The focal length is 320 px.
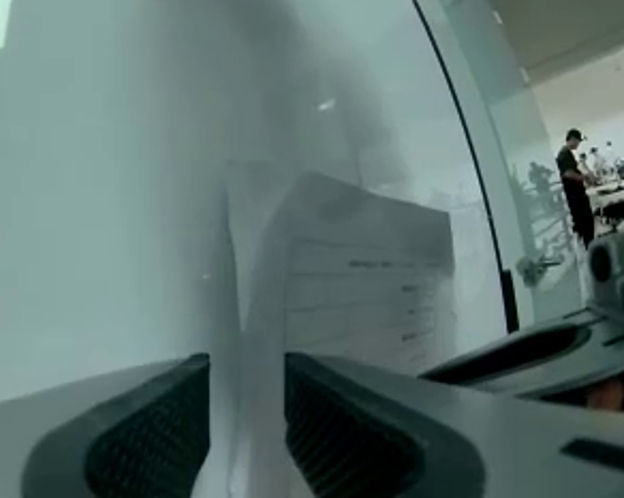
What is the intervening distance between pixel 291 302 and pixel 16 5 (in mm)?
165

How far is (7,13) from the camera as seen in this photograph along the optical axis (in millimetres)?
60

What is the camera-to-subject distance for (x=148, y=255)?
99 millimetres

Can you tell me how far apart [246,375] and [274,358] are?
21 mm

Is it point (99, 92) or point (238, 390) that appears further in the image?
point (238, 390)

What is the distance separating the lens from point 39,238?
7.3 centimetres

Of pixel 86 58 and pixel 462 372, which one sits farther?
pixel 462 372

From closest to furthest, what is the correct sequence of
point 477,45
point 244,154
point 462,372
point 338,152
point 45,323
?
point 45,323
point 244,154
point 462,372
point 338,152
point 477,45

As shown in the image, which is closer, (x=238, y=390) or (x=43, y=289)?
(x=43, y=289)

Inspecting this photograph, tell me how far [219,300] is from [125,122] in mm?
75

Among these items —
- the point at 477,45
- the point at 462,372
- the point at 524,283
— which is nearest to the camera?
the point at 462,372

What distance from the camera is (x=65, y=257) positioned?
3.09 inches

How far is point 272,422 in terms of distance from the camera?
133 mm

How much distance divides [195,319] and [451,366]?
0.137m

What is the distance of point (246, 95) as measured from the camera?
0.463ft

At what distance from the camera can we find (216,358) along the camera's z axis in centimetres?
11.6

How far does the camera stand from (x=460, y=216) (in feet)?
1.179

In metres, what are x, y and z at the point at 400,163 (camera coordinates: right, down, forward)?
(0.074, -0.068, 0.260)

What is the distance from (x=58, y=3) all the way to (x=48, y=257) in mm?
96

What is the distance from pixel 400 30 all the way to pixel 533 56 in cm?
170.6

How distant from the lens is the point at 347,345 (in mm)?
177

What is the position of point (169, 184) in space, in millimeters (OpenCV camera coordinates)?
(-51, -23, 107)

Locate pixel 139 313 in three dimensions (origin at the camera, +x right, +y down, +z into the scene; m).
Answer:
(-0.055, 0.022, 0.095)
